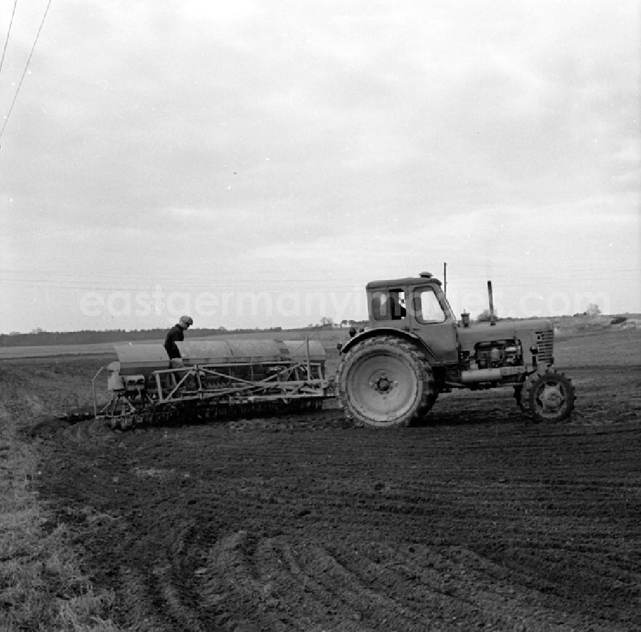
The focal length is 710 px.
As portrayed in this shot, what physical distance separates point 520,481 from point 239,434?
17.6ft

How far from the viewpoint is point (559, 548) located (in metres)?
5.11

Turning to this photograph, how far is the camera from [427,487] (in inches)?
276

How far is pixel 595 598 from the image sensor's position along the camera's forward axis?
14.0ft

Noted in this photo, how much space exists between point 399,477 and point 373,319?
409cm

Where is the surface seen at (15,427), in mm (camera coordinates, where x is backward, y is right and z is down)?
(-12906, -5543, 2017)

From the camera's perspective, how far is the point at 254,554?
5309 millimetres

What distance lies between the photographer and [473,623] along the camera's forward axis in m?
3.95

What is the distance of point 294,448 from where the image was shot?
381 inches

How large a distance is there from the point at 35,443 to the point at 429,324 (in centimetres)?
641

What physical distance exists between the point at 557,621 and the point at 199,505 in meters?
3.74

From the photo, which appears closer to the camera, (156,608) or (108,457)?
(156,608)

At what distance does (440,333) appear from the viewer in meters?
11.1

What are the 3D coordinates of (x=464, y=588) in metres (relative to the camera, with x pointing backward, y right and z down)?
(-4.43, 0.90, 1.70)

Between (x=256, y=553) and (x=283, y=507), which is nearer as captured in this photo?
(x=256, y=553)

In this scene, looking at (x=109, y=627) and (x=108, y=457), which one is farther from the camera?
(x=108, y=457)

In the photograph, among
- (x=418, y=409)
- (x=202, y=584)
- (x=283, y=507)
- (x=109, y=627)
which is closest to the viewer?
(x=109, y=627)

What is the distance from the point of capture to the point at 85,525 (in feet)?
20.7

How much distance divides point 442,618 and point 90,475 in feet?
18.5

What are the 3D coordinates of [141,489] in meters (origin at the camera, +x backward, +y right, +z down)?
(-7.64, -1.92, 1.87)

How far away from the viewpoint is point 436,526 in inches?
227

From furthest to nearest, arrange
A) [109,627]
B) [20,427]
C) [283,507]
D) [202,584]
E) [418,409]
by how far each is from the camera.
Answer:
[20,427] → [418,409] → [283,507] → [202,584] → [109,627]

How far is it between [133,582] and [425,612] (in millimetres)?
2010
